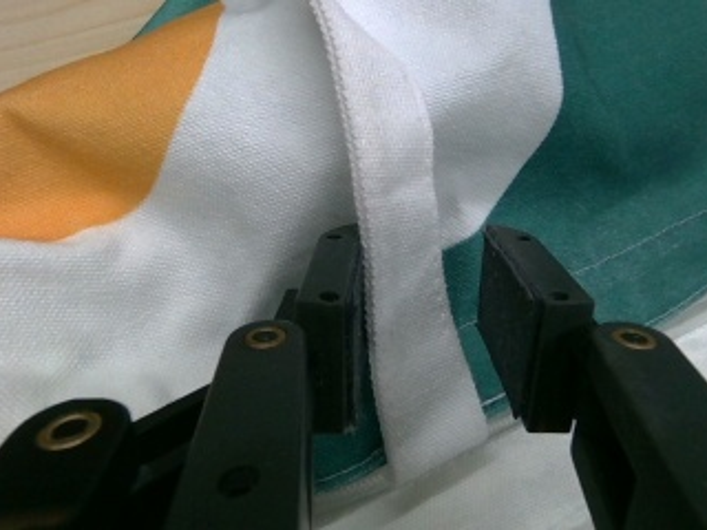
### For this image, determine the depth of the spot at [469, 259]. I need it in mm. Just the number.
131

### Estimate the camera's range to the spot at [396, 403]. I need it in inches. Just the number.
3.8

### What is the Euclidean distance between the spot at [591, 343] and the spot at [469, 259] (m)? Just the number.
0.061

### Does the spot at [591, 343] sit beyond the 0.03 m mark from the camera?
yes

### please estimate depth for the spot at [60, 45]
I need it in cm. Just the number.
19.6

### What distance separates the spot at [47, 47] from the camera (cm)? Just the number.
19.5

